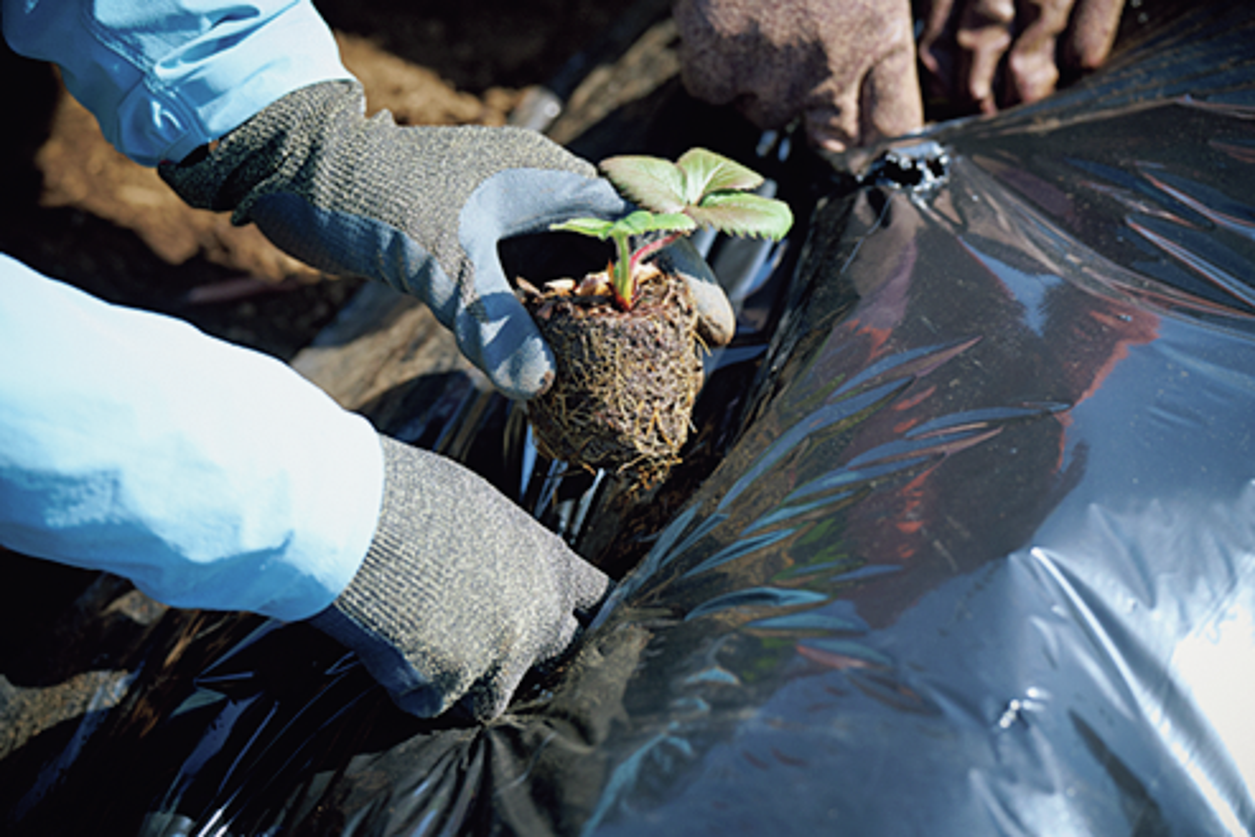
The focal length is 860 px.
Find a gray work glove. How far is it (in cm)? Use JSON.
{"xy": [406, 209], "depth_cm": 32.7}
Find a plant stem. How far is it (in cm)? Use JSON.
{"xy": [624, 273], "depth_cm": 32.0}
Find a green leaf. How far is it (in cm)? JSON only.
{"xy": [744, 214], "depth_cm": 30.9}
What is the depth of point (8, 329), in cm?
21.1
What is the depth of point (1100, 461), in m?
0.263
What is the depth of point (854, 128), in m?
0.438
